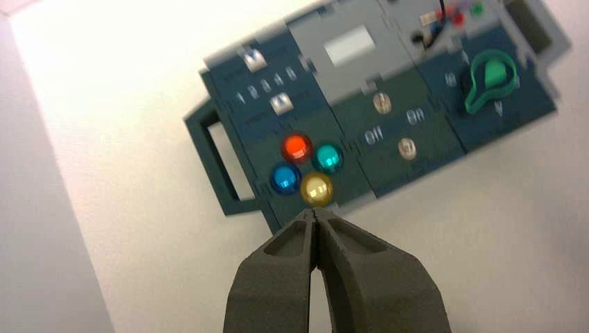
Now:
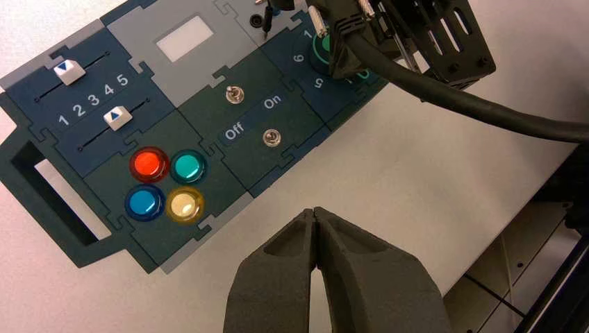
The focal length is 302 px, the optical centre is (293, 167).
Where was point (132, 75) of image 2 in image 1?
[298, 70]
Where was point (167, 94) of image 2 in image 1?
[322, 90]
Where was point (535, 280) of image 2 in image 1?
out of view
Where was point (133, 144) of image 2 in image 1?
[287, 127]
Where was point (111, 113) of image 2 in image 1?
[276, 97]
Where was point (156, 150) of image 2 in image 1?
[304, 136]
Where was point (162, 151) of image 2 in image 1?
[309, 139]
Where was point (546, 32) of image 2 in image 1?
out of view
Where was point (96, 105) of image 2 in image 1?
[266, 89]
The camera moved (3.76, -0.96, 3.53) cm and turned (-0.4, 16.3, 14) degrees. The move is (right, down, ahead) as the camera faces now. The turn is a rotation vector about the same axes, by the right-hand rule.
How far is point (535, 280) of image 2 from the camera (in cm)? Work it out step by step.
In image 1: out of view, so can't triangulate
Estimated depth ≈ 48.9 cm
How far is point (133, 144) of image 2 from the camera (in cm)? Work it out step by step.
In image 1: (287, 127)
Lens distortion: small
With the camera's turn undone = (287, 127) rotated by (0.4, -16.3, -14) degrees = (188, 136)
Shift in x = 188 - 133 = 55 px
Pixels from centre = 188 - 293 = -105 px
Depth = (focal length × move right - pixels from centre × move ahead) / shift = (302 × 3.76 - (-105) × 3.53) / 55 = (1135.52 - (-370.65)) / 55 = 1506.17 / 55 = 27.4 cm
